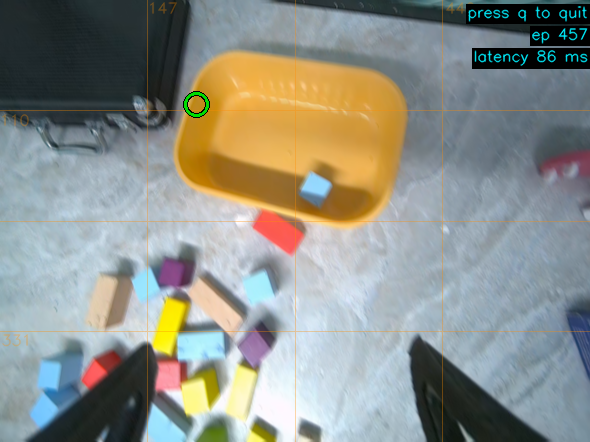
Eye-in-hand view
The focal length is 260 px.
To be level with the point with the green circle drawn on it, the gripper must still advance 28.4 cm.
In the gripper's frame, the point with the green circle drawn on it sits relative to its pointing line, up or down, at 5.6 cm up.
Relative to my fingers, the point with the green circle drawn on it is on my left.
